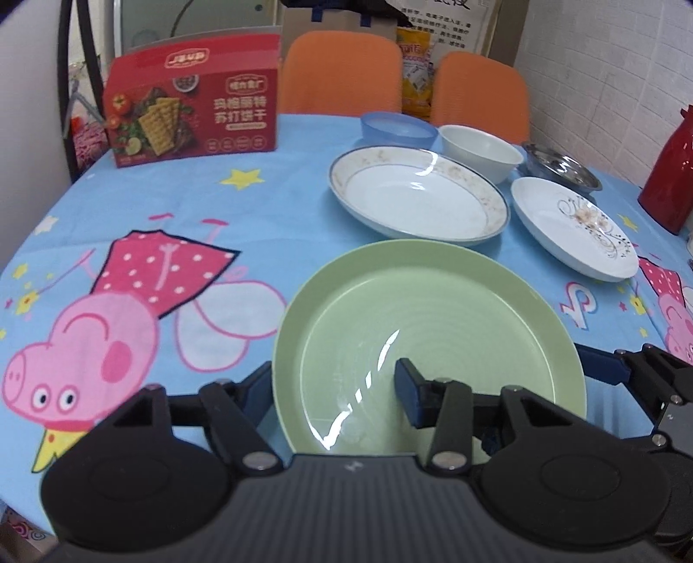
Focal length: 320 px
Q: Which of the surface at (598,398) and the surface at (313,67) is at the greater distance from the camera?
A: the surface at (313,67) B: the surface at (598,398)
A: A
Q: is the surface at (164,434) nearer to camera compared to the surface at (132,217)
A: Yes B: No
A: A
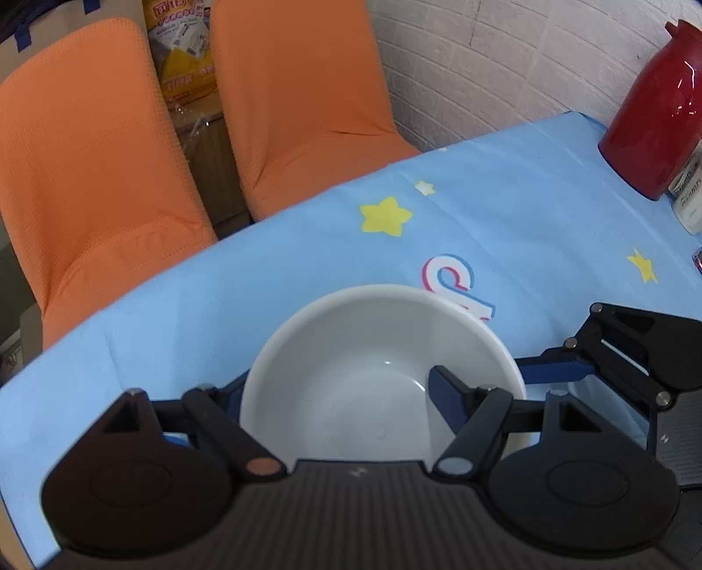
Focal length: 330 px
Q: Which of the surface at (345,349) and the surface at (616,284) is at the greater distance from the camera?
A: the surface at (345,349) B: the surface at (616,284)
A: B
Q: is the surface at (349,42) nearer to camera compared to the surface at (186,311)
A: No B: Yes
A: A
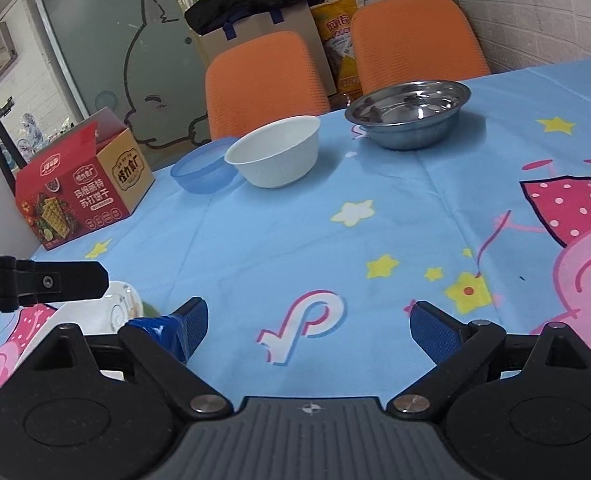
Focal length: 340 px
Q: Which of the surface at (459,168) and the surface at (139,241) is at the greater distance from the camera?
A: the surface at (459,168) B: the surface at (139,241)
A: B
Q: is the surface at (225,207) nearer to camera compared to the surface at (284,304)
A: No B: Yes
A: A
